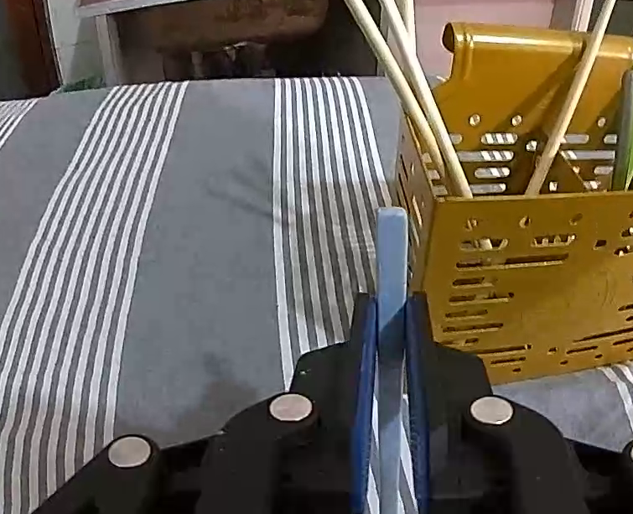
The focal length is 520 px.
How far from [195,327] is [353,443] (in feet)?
0.74

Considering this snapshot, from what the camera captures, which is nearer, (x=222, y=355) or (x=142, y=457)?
(x=142, y=457)

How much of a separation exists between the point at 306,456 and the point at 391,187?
322 millimetres

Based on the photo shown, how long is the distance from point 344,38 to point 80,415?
1116 millimetres

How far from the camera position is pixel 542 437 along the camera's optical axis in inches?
2.77

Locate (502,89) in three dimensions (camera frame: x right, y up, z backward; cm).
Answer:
(8.7, 7.8, -22.3)

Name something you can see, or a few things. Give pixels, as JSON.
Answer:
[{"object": "blue spoon", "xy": [389, 403]}]

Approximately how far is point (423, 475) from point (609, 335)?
21.8cm

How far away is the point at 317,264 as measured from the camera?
12.90 inches

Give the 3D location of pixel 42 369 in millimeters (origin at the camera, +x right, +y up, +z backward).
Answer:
(-158, -68, -264)

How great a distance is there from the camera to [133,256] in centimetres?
33.0

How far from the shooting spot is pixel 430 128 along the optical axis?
8.50 inches

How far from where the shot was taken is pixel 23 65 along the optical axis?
1.30 metres

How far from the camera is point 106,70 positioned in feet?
2.89

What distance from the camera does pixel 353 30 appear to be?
1109 mm

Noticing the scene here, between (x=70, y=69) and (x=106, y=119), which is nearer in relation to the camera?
(x=106, y=119)

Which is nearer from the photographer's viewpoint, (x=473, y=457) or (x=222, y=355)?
(x=473, y=457)

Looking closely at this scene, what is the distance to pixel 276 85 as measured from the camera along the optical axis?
49.3cm
